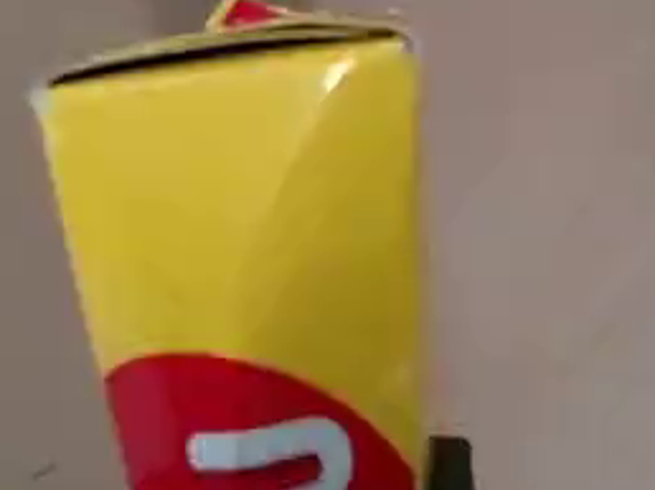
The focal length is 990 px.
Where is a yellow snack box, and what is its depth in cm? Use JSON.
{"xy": [232, 161], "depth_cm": 8.9}
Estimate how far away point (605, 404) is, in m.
0.357
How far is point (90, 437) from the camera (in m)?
0.365
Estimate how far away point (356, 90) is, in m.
0.089
